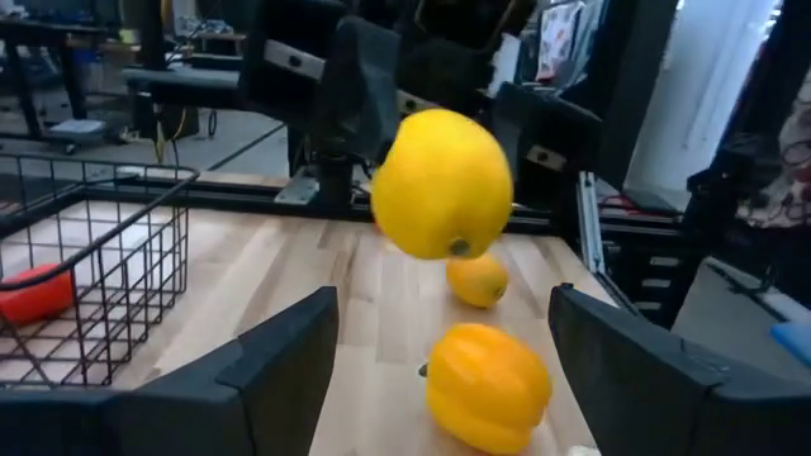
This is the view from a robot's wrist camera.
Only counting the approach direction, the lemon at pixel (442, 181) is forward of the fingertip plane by 2.7 centimeters.
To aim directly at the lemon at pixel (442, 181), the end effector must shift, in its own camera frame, up.
